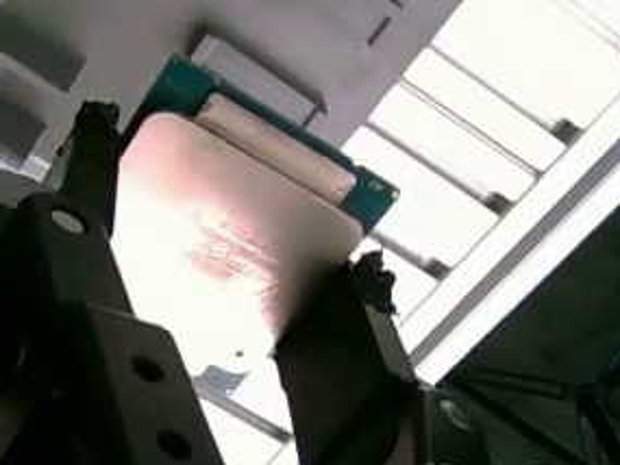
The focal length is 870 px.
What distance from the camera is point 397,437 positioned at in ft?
0.406

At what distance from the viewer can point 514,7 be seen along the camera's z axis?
0.359 m

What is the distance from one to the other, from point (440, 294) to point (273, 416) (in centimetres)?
10.5

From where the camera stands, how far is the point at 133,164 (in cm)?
13.6

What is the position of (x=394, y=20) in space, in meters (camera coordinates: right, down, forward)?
(0.030, -0.078, 0.337)

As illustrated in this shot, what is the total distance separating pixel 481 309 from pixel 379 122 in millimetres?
106

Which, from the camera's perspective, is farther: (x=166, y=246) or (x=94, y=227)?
(x=166, y=246)

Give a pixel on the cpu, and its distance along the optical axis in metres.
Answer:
[212, 240], 0.144 metres

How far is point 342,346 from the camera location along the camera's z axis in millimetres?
143

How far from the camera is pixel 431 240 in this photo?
0.403 m

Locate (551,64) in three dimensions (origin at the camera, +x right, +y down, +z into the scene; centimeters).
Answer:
(9.4, -6.6, 37.1)

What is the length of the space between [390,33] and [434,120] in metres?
0.052

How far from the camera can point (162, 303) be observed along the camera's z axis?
0.485 ft

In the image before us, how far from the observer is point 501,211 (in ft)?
1.317

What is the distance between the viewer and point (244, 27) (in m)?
0.346

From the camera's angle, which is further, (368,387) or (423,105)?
(423,105)

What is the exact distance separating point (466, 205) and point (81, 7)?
0.606 feet

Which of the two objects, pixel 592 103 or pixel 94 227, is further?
pixel 592 103
